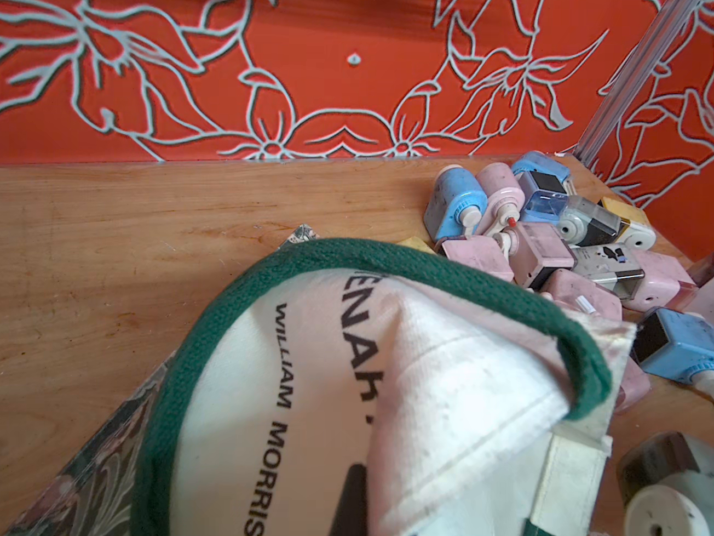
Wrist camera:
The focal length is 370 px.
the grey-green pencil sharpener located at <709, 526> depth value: 0.172m
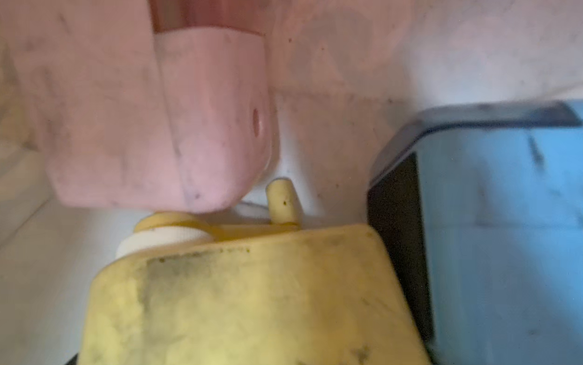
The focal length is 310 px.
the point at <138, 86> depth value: 0.078m
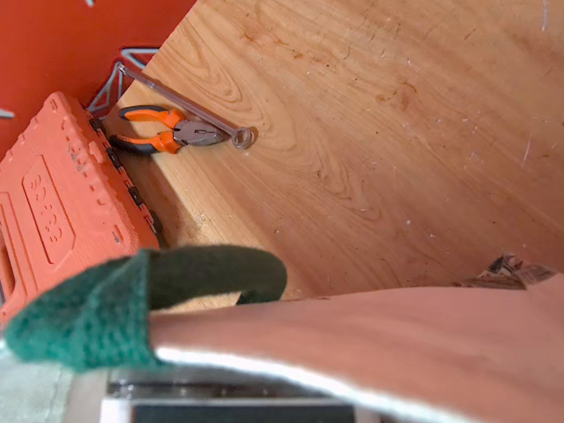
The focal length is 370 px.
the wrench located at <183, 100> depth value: 0.415m
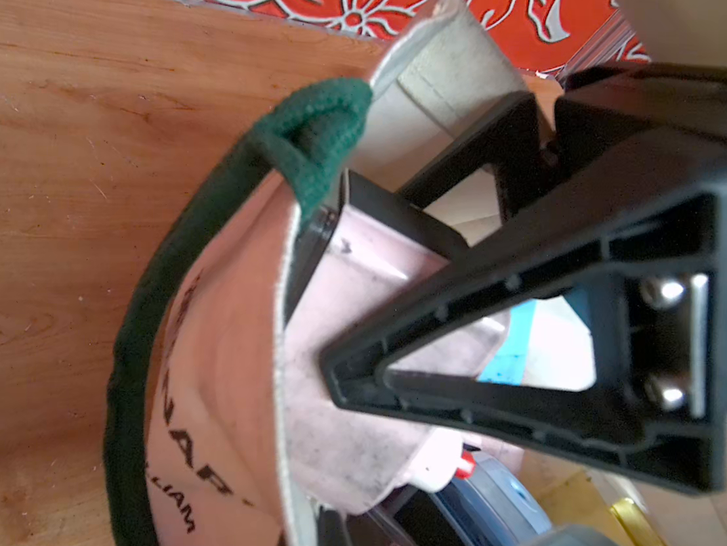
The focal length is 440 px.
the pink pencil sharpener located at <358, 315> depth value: 0.125m
